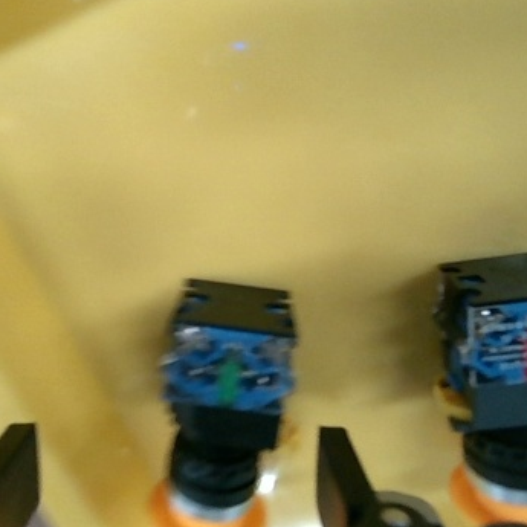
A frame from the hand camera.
From the current fingertip position, the yellow tray seen at [188, 96] is reached by moving 0.1 inches to the right, 3.9 inches up and 0.6 inches forward.
